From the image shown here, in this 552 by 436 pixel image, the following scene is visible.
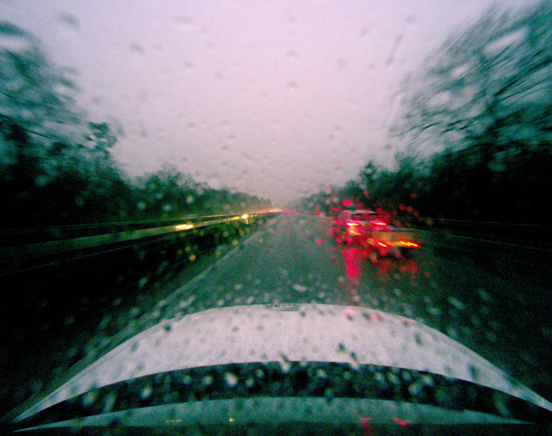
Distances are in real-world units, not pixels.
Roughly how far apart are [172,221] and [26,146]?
3714 centimetres

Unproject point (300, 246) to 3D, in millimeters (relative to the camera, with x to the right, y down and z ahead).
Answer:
(997, 1162, 10347)

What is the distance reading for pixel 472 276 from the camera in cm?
557

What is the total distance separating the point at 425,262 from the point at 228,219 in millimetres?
14136

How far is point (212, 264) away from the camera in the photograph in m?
7.35

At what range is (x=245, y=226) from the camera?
60.2 ft

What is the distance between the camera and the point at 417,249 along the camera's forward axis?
23.1 ft

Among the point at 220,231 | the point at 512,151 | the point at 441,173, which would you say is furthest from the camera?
the point at 441,173

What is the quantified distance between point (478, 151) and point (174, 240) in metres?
29.7

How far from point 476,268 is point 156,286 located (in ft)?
24.6

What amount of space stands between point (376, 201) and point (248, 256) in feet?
18.0

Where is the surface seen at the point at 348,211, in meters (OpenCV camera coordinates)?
(2.95, -0.26, 10.11)

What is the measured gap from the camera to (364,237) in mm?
10021

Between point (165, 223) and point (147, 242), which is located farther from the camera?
point (165, 223)

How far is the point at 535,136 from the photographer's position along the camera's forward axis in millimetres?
20455

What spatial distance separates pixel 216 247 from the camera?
10.9 metres

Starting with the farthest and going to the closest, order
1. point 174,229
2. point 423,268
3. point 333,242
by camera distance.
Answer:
point 333,242 > point 174,229 > point 423,268

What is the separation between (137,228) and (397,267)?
23.3ft

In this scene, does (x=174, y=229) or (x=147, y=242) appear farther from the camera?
(x=174, y=229)

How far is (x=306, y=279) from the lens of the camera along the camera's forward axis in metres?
5.64

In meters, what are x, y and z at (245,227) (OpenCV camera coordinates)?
(-2.28, 0.65, 18.53)

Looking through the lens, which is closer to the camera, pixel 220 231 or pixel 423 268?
pixel 423 268

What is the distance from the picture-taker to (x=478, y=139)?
91.1ft
